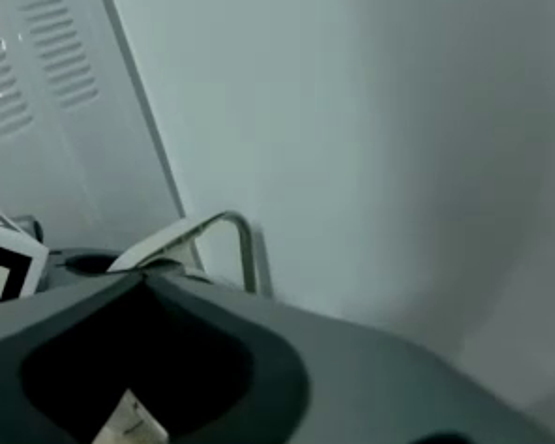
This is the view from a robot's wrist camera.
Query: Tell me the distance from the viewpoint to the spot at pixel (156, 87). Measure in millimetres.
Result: 241mm.
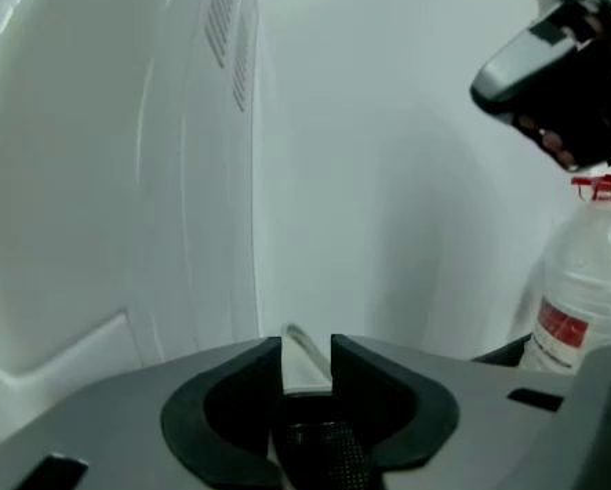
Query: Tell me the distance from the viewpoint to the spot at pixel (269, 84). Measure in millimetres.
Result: 240mm.
